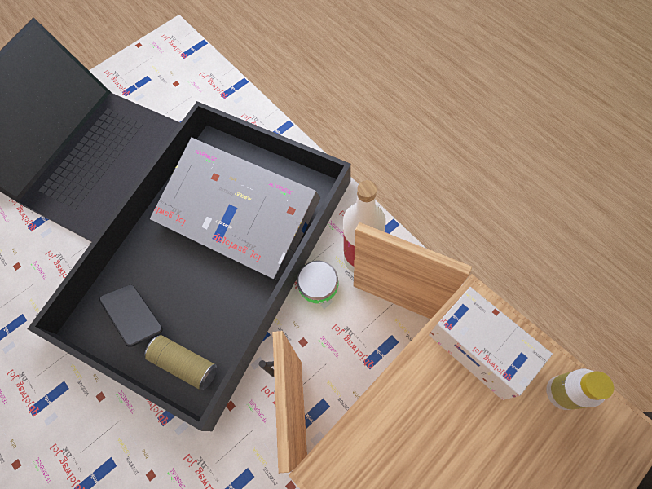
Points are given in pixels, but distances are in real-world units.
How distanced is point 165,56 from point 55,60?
0.270 m

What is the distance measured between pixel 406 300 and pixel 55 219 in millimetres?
800

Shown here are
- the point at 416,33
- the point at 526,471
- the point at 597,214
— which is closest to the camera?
the point at 526,471

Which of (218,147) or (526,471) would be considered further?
(218,147)

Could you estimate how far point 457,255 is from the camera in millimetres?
1736

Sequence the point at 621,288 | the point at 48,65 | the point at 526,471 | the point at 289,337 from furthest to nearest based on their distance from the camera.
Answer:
1. the point at 621,288
2. the point at 48,65
3. the point at 289,337
4. the point at 526,471

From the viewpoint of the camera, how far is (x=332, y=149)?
1.941 m

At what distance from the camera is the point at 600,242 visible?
173.2 centimetres

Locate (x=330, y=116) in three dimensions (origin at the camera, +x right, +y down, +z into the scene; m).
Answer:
(0.019, -0.553, 2.006)

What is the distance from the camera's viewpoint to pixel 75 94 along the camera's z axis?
1123 mm

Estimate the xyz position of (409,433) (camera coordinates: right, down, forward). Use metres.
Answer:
(0.106, 0.241, 0.590)

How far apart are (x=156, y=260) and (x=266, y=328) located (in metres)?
0.296

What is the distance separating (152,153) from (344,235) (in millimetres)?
552

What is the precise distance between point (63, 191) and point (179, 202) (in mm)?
317

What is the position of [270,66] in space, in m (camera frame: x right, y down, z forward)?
(-0.257, -0.819, 2.130)

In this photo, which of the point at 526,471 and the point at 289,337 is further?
the point at 289,337

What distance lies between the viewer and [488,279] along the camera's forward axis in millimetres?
1696

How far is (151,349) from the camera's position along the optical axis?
34.74 inches

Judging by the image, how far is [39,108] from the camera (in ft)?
3.516

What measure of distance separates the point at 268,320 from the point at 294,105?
135.8 centimetres

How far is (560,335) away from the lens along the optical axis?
5.273ft

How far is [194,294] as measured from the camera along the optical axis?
3.203 feet

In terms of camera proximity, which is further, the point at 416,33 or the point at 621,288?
the point at 416,33
